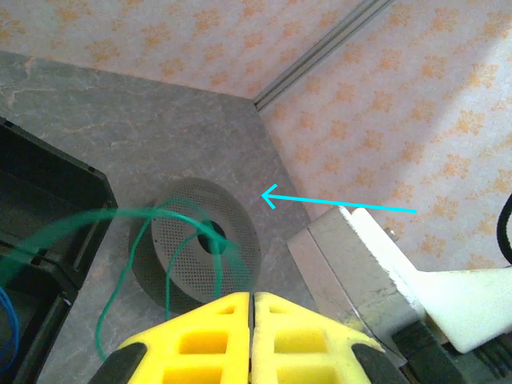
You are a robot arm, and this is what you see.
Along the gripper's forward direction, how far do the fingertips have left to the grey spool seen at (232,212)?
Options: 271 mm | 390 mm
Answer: 390 mm
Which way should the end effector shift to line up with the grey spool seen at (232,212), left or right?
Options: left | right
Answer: left
